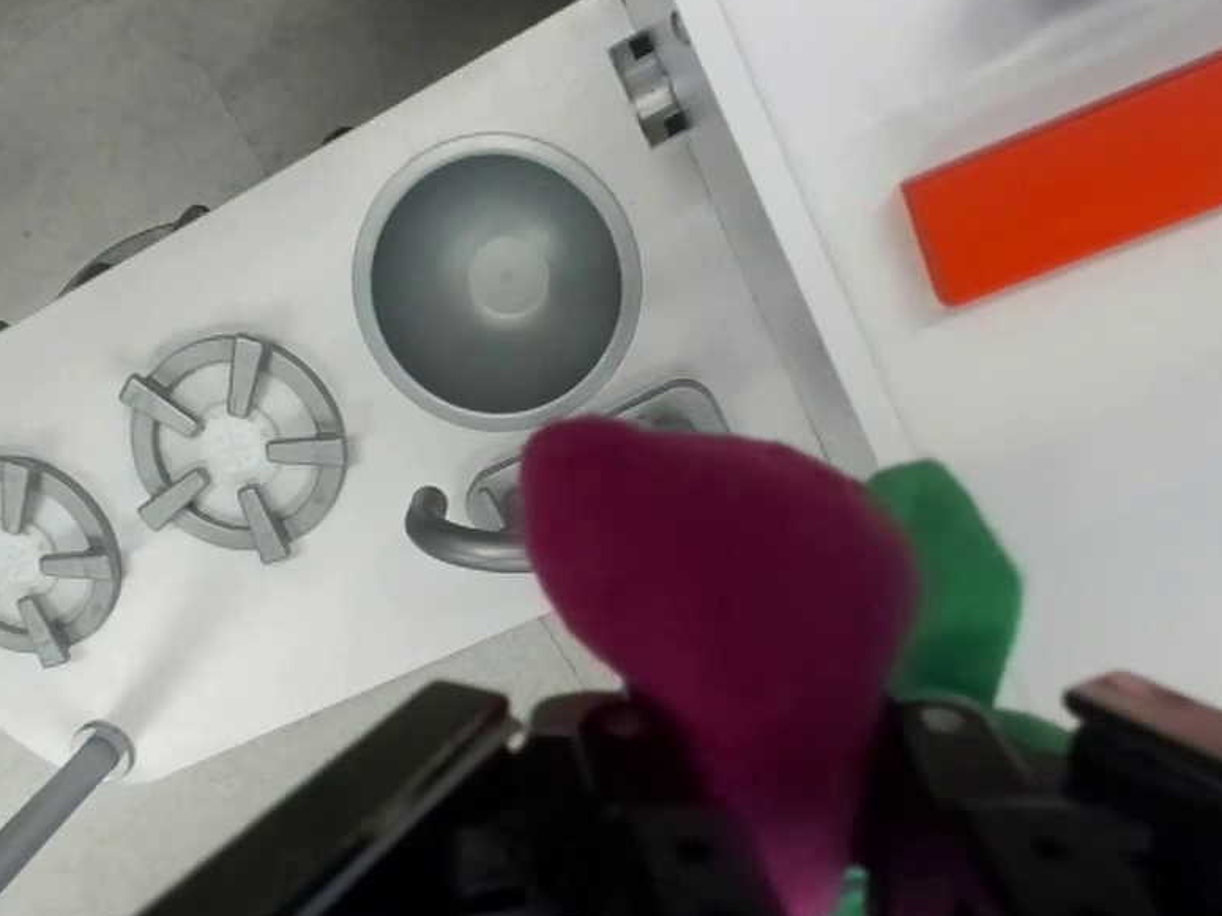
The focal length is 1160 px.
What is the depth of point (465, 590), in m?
0.712
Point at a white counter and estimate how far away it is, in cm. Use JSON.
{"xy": [319, 628], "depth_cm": 73.5}
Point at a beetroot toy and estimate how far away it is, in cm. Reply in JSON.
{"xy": [721, 576], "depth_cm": 14.8}
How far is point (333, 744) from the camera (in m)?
1.289
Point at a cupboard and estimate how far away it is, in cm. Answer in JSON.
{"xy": [1221, 465], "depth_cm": 27.1}
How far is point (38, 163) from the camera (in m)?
1.101
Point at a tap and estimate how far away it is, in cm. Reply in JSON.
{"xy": [472, 544], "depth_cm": 53.8}
